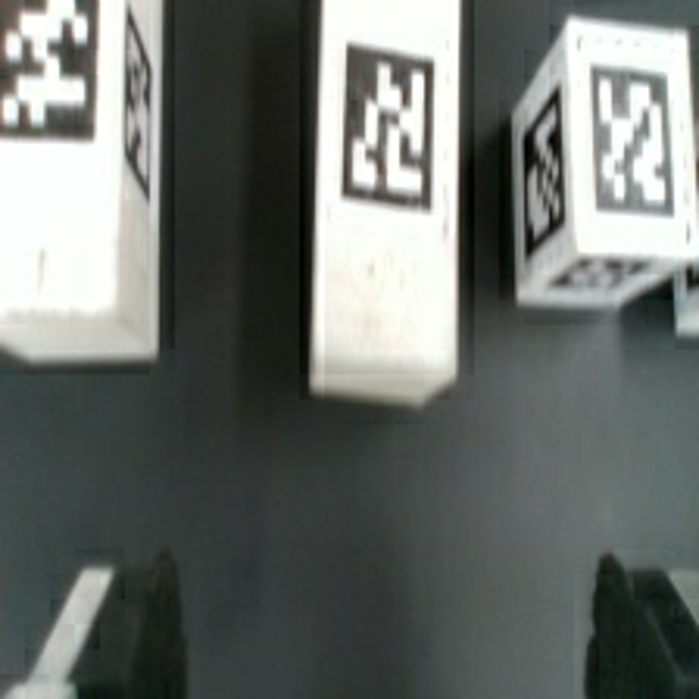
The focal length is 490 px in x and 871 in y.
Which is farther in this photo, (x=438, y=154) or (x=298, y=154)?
(x=298, y=154)

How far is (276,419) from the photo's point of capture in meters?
0.13

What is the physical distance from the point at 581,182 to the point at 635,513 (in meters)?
0.06

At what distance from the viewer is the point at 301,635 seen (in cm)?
12.4

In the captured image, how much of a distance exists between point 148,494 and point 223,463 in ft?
0.06

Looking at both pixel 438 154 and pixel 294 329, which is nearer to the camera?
pixel 438 154

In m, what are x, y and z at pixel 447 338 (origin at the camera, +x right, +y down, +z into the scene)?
(0.019, -0.001, 0.102)

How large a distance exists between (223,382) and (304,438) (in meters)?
0.02

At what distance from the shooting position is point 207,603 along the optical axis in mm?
122

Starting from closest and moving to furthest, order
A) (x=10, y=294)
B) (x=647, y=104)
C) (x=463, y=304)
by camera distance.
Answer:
(x=10, y=294), (x=647, y=104), (x=463, y=304)

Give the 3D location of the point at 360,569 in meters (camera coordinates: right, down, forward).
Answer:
(0.002, 0.033, 0.127)

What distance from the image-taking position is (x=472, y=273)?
0.14m

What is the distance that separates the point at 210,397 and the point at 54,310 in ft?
0.13

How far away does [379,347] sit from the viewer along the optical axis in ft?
0.33

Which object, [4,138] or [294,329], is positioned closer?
[4,138]

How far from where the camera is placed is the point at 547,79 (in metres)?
0.12

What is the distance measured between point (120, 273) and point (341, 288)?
4.4 cm

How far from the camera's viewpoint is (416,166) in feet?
0.35

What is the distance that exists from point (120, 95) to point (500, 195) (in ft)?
0.32

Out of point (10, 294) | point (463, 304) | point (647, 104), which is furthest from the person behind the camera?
point (463, 304)

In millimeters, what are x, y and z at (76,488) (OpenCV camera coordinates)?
(-67, 20, 120)

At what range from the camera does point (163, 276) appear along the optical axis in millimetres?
127

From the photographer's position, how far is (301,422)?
128 mm
